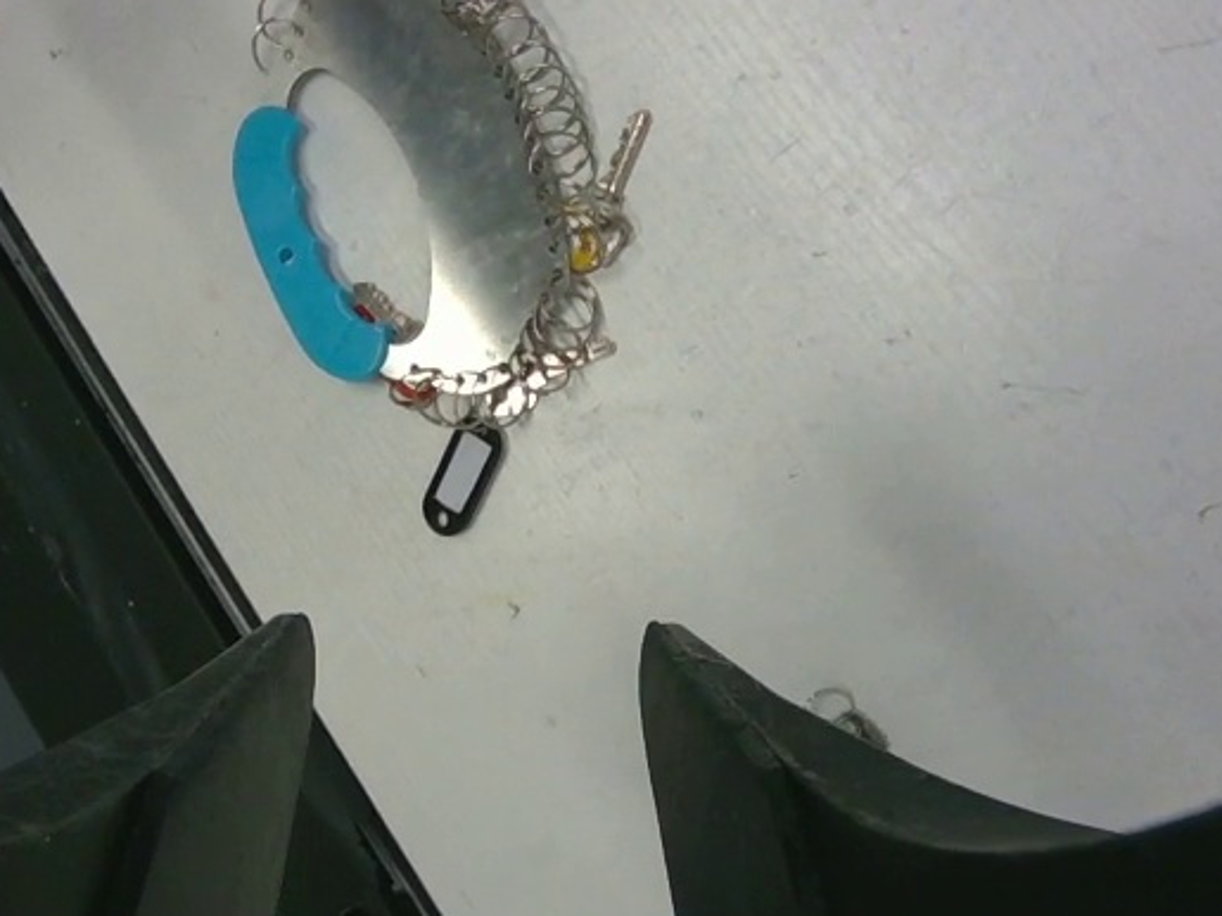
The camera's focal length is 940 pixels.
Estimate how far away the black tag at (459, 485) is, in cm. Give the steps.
Real size ≈ 4.6 cm
Edges: (439, 533), (485, 427)
Size in the image = √((485 - 439)² + (533 - 427)²) = 116 px
Depth = focal length · real size / size in the image = 940 · 4.6 / 116 = 37.3 cm
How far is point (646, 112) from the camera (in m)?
0.316
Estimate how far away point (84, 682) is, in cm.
45.9
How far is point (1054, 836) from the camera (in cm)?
6.6
